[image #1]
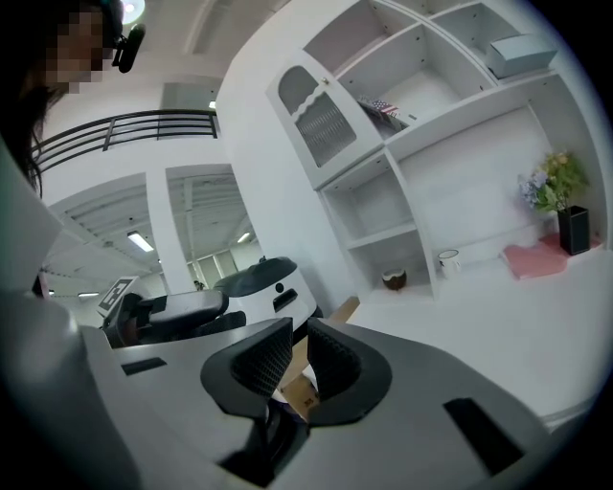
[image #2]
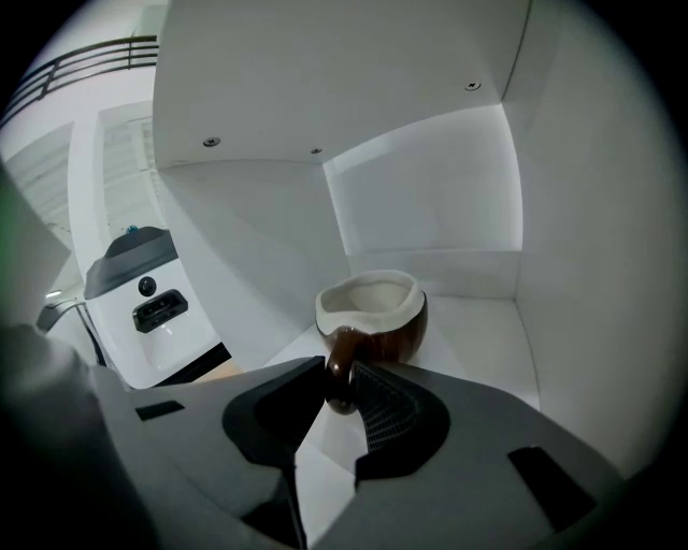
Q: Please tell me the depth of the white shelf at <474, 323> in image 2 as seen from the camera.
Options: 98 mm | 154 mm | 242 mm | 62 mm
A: 154 mm
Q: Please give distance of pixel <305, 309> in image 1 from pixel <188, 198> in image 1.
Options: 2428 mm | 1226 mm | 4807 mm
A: 2428 mm
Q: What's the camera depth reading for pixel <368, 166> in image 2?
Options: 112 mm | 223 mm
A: 223 mm
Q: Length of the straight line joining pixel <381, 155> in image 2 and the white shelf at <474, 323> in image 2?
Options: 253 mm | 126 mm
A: 253 mm
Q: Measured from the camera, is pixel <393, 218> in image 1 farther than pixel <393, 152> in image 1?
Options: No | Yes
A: Yes
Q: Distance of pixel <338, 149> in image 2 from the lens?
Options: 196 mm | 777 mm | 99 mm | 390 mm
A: 196 mm
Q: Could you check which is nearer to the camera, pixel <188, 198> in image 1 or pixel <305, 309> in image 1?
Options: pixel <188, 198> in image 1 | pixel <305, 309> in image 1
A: pixel <305, 309> in image 1
